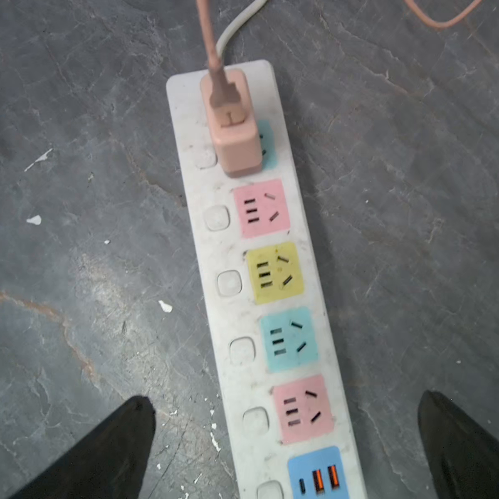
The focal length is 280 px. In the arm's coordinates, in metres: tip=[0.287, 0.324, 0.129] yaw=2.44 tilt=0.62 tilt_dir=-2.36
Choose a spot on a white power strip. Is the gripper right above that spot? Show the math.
White power strip: pixel (284, 402)
Spot straight below the gripper: (274, 350)
Offset right in the picture ≈ 0.007 m
Offset up in the picture ≈ -0.031 m
Picture right, in the arm's axes = (cos(yaw), sin(yaw)) = (cos(2.44), sin(2.44)) = (-0.764, 0.645)
Picture up, in the arm's axes = (-sin(yaw), cos(yaw)) = (-0.645, -0.764)
Move = offset right · picture right + offset up · picture up = 0.007 · (-0.764, 0.645) + (-0.031) · (-0.645, -0.764) = (0.015, 0.028) m
Goal = tip + move = (0.287, 0.324) + (0.015, 0.028) = (0.302, 0.352) m
Length of the move = √(0.015² + 0.028²) = 0.032 m
Lined up (within 0.02 m)? 0.032 ≥ 0.02, so no
